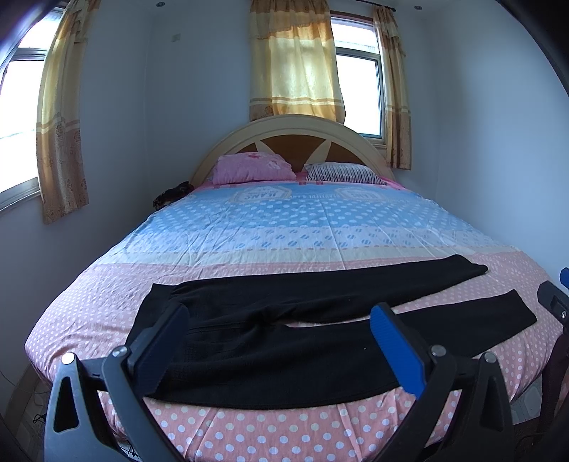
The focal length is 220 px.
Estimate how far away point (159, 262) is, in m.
0.540
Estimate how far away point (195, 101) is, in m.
1.611
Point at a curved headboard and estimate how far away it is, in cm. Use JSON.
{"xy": [303, 140], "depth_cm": 174.4}
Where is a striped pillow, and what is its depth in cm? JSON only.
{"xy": [340, 172], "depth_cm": 156.2}
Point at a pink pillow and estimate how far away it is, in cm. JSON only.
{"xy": [242, 167], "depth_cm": 145.3}
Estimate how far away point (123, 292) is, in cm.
41.1
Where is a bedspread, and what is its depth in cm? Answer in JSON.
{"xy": [275, 226], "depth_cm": 73.8}
